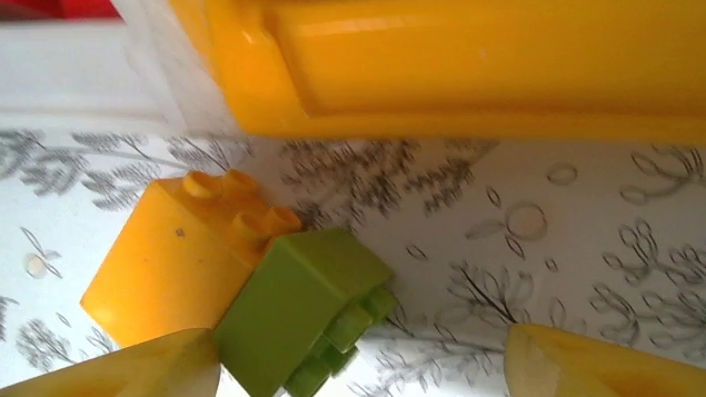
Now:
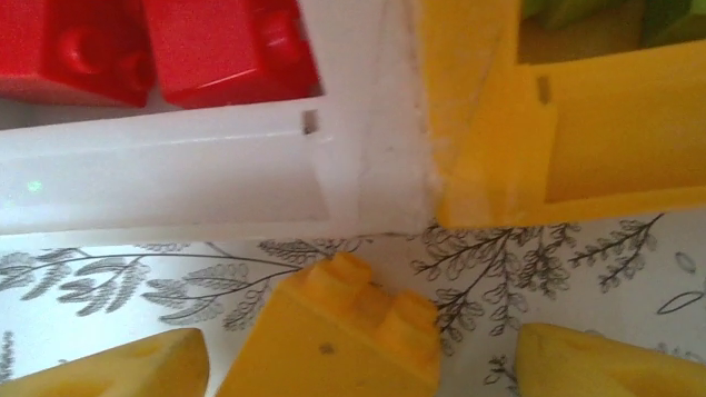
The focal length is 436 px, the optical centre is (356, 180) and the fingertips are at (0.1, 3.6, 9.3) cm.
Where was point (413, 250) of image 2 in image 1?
[282, 166]
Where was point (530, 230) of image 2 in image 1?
[376, 159]
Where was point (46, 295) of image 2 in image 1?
[13, 177]
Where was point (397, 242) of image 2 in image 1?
[270, 158]
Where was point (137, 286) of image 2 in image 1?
[79, 175]
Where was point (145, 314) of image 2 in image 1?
[84, 198]
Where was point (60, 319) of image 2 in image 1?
[24, 199]
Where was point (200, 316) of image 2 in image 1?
[123, 204]
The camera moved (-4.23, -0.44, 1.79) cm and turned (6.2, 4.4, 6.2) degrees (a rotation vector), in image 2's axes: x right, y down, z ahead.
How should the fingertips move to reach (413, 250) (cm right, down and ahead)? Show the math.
In image 1: (282, 166)
Lens distortion: small
Without the rotation = (282, 166) rotated by (-6.2, -4.4, -6.2) degrees = (248, 223)
Shift in x = 248 - 413 = -165 px
Pixels from centre = 248 - 356 = -108 px
Depth = (focal length · move right - pixels from centre · move ahead) / shift = (436 · (-4.23) - (-108) · 1.79) / (-165) = (-1844.28 - (-193.32)) / (-165) = -1650.96 / (-165) = 10.0 cm
Right of the camera = (x - centre x) · depth / focal length = (413 - 356) · 10.0 / 436 = 1.3 cm
Down from the camera = (y - centre y) · depth / focal length = (250 - 180) · 10.0 / 436 = 1.6 cm
From the fingertips = (right, down, depth) - fingertips = (1.3, 1.6, 10.0) - (0.1, 3.6, 9.3) = (1.2, -2.0, 0.7) cm
Between the fingers? maybe
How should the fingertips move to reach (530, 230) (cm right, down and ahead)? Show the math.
In image 1: (376, 159)
Lens distortion: small
Without the rotation = (376, 159) rotated by (-6.2, -4.4, -6.2) degrees = (343, 206)
Shift in x = 343 - 530 = -187 px
Pixels from centre = 343 - 356 = -13 px
Depth = (focal length · move right - pixels from centre · move ahead) / shift = (436 · (-4.23) - (-13) · 1.79) / (-187) = (-1844.28 - (-23.27)) / (-187) = -1821.01 / (-187) = 9.7 cm
Right of the camera = (x - centre x) · depth / focal length = (530 - 356) · 9.7 / 436 = 3.9 cm
Down from the camera = (y - centre y) · depth / focal length = (230 - 180) · 9.7 / 436 = 1.1 cm
From the fingertips = (right, down, depth) - fingertips = (3.9, 1.1, 9.7) - (0.1, 3.6, 9.3) = (3.8, -2.5, 0.4) cm
Between the fingers? no
